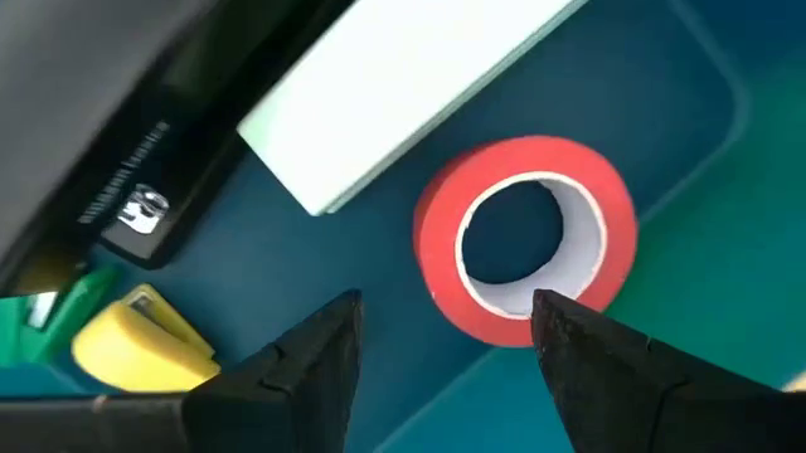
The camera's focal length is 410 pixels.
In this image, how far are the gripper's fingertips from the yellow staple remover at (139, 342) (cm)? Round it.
8 cm
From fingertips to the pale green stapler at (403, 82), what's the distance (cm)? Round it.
6 cm
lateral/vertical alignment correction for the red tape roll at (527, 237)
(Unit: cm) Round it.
right 3 cm, then up 1 cm
